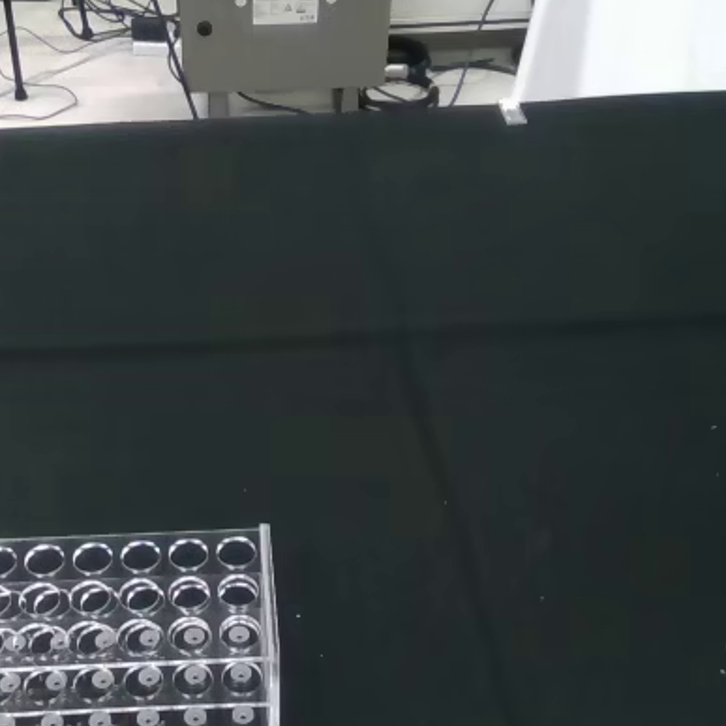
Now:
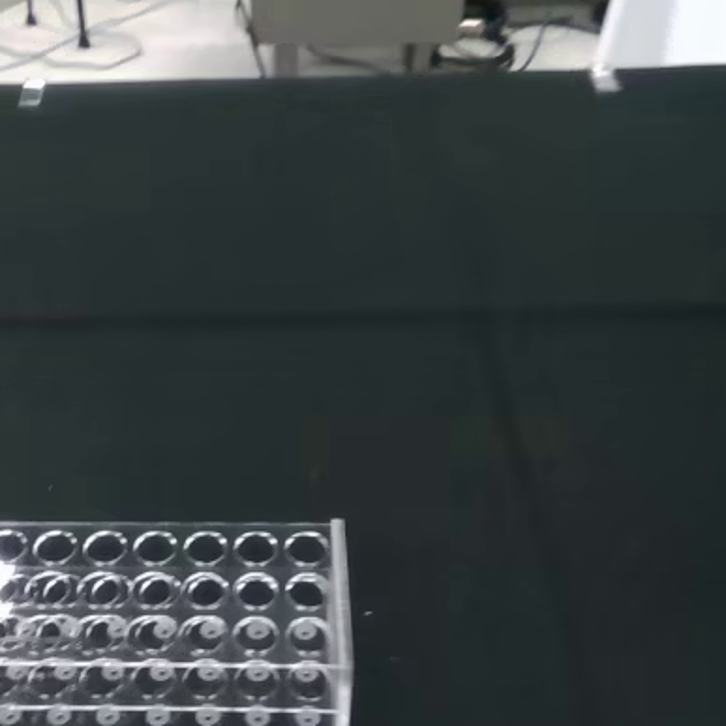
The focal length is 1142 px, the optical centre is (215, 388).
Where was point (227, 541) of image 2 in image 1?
[161, 549]
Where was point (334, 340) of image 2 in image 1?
[263, 362]
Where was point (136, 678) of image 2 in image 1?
[77, 684]
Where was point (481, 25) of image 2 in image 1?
[405, 69]
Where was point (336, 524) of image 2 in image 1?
[263, 528]
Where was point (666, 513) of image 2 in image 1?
[576, 510]
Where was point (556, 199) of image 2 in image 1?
[468, 225]
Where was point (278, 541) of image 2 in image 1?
[209, 547]
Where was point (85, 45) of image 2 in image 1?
[21, 97]
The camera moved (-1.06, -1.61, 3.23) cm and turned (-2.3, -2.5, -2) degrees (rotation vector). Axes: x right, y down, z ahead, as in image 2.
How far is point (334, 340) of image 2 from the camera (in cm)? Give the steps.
Match in image 1: (263, 362)
Lens distortion: small
With the camera's turn undone = (263, 362) rotated by (2.3, 2.5, 2) degrees = (315, 319)
Shift in y = 319 - 340 = -21 px
Pixels from centre = 319 - 388 = -69 px
Depth = (focal length * move down - pixels from centre * move ahead) / shift = (1142 * (-1.61) - (-69) * 3.23) / (-21) = (-1838.62 - (-222.87)) / (-21) = -1615.75 / (-21) = 76.9 cm
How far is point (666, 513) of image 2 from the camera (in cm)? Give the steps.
Match in image 1: (576, 510)
Lens distortion: small
With the camera's turn undone = (576, 510) rotated by (2.3, 2.5, 2) degrees = (626, 479)
Shift in x = 626 - 666 = -40 px
Pixels from centre = 626 - 215 = 411 px
Depth = (focal length * move right - pixels from centre * move ahead) / shift = (1142 * (-1.06) - 411 * 3.23) / (-40) = (-1210.52 - 1327.53) / (-40) = -2538.05 / (-40) = 63.5 cm
